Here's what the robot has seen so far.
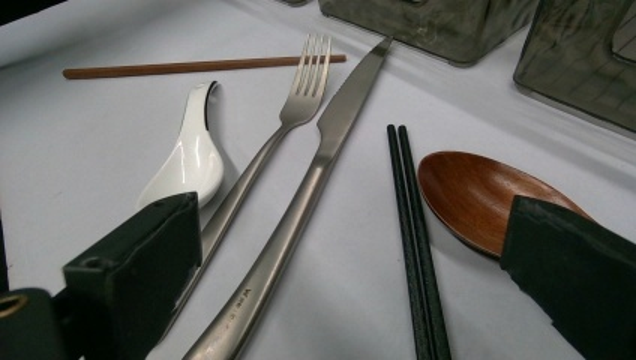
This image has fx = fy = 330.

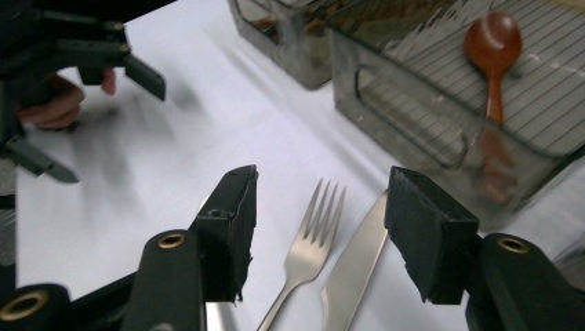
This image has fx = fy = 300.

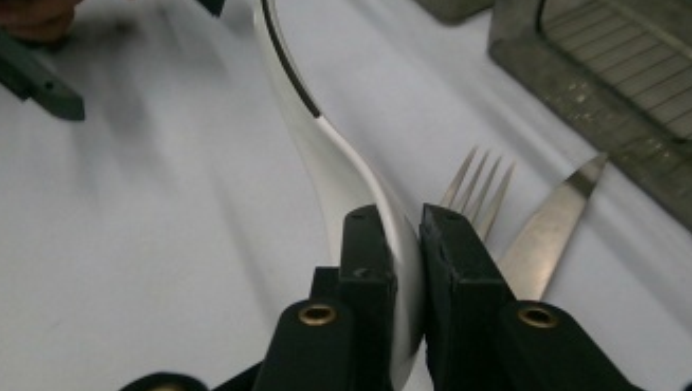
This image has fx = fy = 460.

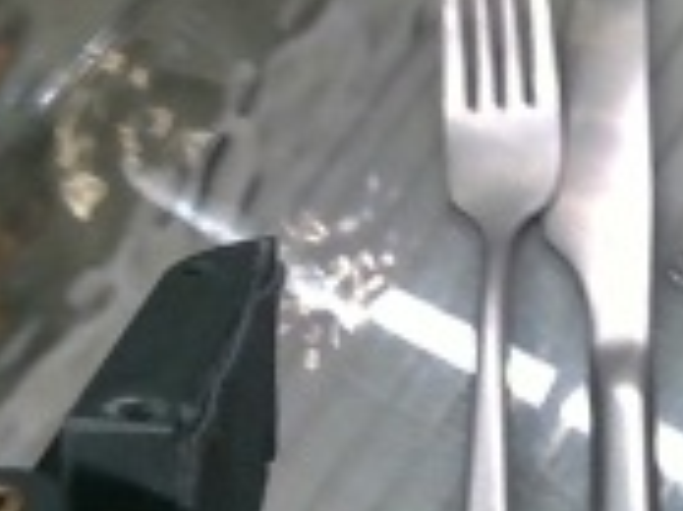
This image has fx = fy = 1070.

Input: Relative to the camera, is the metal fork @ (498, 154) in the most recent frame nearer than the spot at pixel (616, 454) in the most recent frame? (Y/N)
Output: N
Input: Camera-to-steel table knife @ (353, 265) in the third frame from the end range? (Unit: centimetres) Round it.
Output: approx. 17 cm
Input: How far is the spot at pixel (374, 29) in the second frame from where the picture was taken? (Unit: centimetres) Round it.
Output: approx. 24 cm
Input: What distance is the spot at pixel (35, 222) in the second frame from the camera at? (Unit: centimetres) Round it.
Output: approx. 24 cm
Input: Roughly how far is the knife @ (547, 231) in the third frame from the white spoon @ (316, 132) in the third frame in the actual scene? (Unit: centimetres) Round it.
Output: approx. 11 cm
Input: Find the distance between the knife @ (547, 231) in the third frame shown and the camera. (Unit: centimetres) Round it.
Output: approx. 18 cm
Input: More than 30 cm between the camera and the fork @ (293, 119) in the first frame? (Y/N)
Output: N
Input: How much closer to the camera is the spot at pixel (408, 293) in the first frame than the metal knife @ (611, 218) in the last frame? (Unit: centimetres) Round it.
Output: 7 cm
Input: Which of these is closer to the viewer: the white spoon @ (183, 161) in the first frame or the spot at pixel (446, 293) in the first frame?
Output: the spot at pixel (446, 293) in the first frame
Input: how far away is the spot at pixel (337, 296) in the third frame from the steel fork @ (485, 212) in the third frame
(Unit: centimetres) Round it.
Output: approx. 13 cm
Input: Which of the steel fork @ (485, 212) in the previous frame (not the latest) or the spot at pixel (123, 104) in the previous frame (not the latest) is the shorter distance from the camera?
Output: the steel fork @ (485, 212) in the previous frame (not the latest)
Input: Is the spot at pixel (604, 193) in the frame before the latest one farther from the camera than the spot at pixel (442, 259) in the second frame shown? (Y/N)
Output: Y
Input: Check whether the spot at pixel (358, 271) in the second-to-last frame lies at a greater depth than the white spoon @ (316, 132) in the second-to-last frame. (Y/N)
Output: N
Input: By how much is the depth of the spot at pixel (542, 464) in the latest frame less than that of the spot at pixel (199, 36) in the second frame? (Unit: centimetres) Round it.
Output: 18 cm
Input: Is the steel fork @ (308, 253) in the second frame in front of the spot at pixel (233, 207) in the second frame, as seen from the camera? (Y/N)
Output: N
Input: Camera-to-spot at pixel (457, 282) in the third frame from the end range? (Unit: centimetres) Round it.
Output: approx. 7 cm
